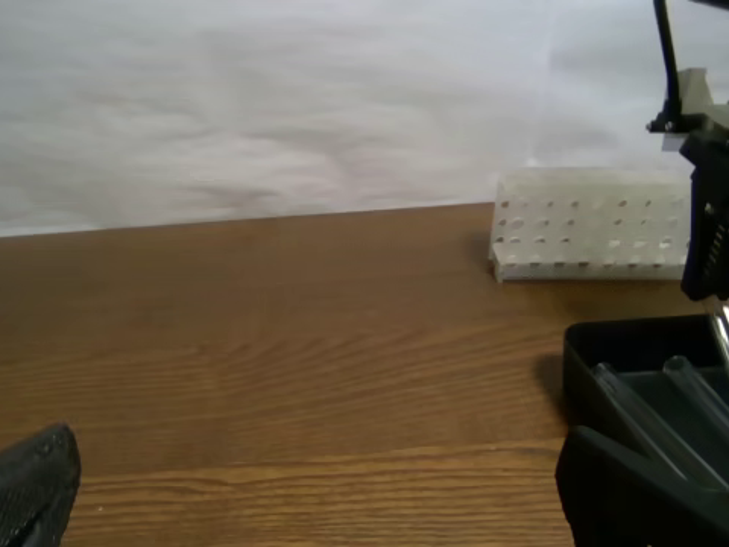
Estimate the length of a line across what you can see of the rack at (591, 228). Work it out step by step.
Real size ≈ 10.5 cm
Edge pixels: (588, 167), (589, 278)
Size in the image = sqrt((589 - 588)^2 + (278 - 167)^2) = 111 px
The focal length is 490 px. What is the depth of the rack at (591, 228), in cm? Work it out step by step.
Distance from the camera = focal length * real size / size in the image = 490 * 10.5 / 111 = 46.4 cm
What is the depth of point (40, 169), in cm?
60.0
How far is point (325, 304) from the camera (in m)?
0.46
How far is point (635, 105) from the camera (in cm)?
58.9
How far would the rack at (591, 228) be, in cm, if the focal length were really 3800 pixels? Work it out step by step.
Distance from the camera = focal length * real size / size in the image = 3800 * 10.5 / 111 = 359.5 cm
